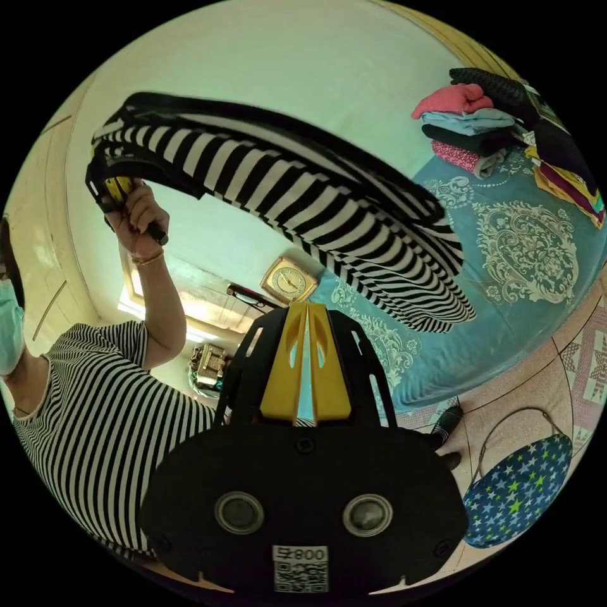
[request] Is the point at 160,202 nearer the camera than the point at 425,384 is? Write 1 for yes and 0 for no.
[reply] 0
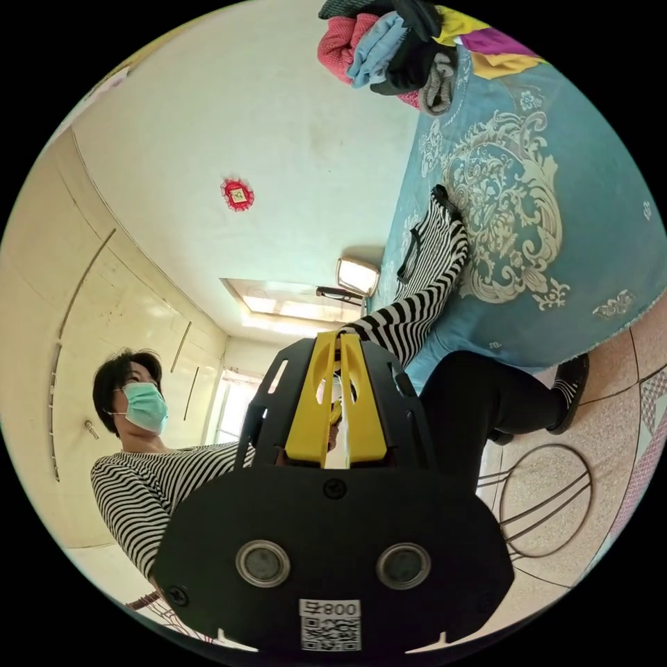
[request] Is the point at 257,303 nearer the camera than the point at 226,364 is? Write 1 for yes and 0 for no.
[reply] 1
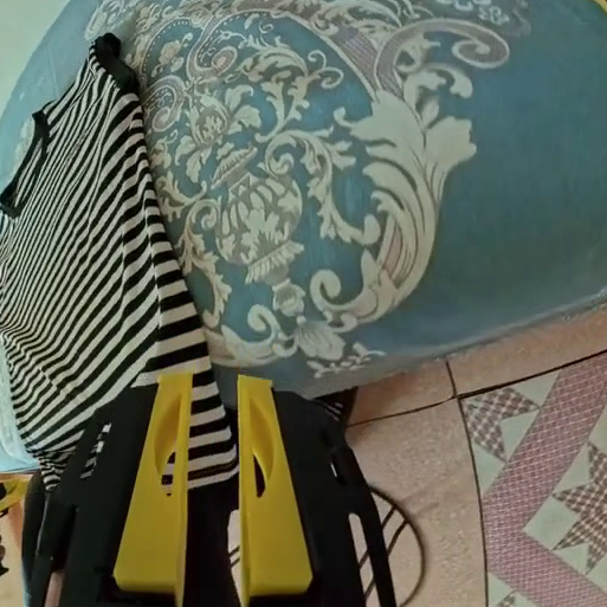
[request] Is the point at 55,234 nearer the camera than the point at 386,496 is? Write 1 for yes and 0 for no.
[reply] 1
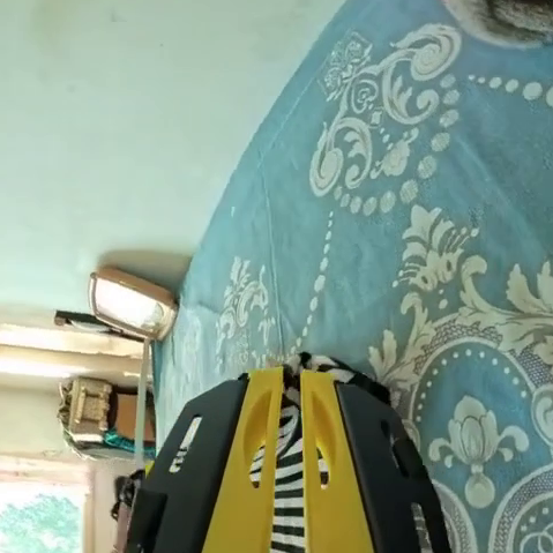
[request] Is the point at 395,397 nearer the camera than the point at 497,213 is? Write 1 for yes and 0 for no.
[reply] 0
